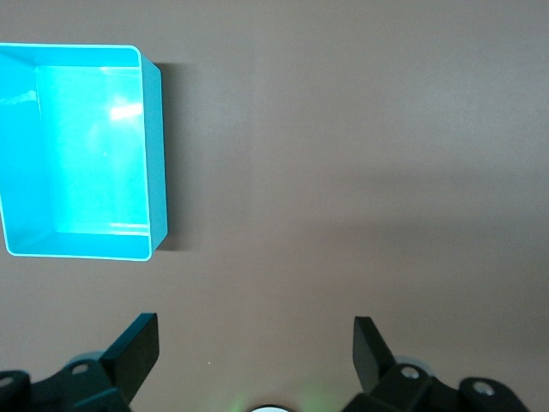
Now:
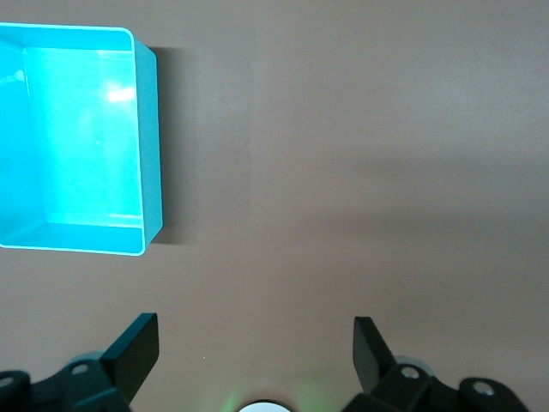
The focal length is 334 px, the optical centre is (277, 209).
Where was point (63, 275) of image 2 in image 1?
[70, 283]
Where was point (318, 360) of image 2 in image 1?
[322, 364]
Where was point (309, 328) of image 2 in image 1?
[312, 331]
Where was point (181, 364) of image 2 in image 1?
[186, 370]
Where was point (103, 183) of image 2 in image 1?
[110, 193]
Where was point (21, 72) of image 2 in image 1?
[33, 92]
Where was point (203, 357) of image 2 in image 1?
[208, 363]
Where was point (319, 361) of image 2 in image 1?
[323, 364]
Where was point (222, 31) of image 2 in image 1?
[223, 47]
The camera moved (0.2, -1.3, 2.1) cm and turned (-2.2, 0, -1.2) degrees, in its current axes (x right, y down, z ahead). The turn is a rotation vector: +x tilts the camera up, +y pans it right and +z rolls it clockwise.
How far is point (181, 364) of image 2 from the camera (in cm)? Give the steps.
Same point in image 1: (186, 370)
Lens distortion: small
With the camera's turn undone = (186, 370) rotated by (2.2, 0, 1.2) degrees = (184, 353)
Shift in y = 353 − 364 = -11 px
Pixels from centre = 353 − 209 = 144 px
Depth = (focal length × move down − pixels from centre × move ahead) ÷ shift = (334 × (-1.3) − 144 × 2.1) ÷ (-11) = (-434.2 − 302.4) ÷ (-11) = -736.6 ÷ (-11) = 67.0 cm
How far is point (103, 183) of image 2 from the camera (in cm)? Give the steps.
Same point in image 1: (110, 193)
Lens distortion: small
With the camera's turn undone = (110, 193) rotated by (2.2, 0, 1.2) degrees = (110, 177)
Shift in x = 110 − 103 = 7 px, too small to triangulate
Depth by eye ≈ 59.1 cm
